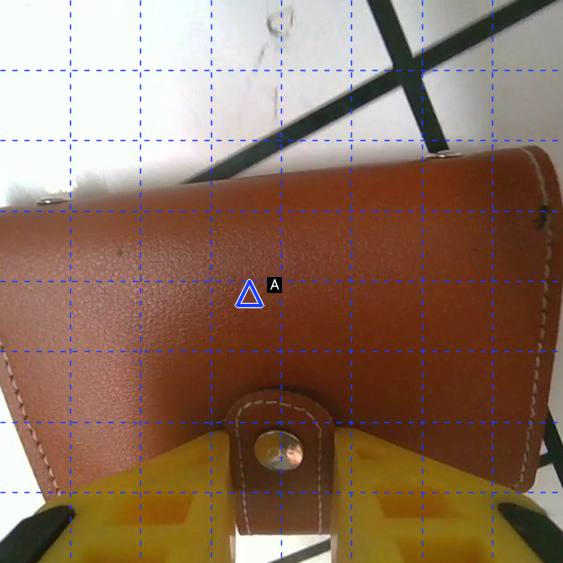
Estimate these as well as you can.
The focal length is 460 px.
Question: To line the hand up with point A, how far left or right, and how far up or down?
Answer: 0.01 m left and 0.03 m up

